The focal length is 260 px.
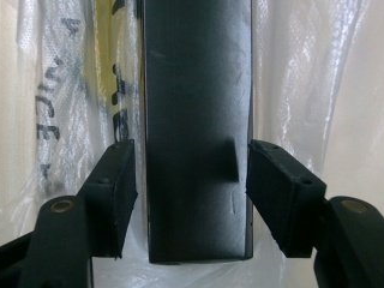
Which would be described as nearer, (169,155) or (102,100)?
(169,155)

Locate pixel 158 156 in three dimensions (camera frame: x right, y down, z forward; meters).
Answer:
(-0.013, 0.005, 0.099)

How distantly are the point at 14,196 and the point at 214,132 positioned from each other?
0.141 meters

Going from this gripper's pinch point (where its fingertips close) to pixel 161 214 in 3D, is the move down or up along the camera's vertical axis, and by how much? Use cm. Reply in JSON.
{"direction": "down", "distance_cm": 1.9}

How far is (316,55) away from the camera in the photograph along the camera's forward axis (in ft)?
0.586

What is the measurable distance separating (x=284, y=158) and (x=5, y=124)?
0.538 feet

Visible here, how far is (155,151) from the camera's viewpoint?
9.8 cm

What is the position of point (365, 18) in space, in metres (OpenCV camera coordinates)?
(0.113, -0.083, 0.181)

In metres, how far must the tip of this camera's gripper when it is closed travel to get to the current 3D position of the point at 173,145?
0.017

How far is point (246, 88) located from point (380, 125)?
0.136m

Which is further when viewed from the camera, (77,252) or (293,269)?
(293,269)

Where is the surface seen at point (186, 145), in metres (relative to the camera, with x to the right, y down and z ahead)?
(-0.002, 0.001, 0.100)

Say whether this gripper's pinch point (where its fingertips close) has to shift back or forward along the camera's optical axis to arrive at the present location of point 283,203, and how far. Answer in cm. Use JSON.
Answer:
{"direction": "back", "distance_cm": 3.2}

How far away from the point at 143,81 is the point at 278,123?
108mm

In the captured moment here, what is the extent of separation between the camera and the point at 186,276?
174 millimetres

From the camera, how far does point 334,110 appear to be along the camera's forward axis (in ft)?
0.601

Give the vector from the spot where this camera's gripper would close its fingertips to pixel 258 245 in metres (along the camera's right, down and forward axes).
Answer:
(0.046, 0.061, 0.069)

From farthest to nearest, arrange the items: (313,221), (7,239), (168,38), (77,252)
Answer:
(7,239), (168,38), (313,221), (77,252)

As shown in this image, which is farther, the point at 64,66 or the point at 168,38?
the point at 64,66

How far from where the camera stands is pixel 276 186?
84 mm

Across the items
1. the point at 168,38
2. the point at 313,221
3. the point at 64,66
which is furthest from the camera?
the point at 64,66

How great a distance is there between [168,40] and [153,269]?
14.1 centimetres

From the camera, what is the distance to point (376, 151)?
0.620 feet

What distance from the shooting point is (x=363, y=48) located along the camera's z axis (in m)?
0.183

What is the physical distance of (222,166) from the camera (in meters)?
0.104

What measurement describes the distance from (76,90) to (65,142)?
2.9 centimetres

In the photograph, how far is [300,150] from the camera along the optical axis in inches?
7.14
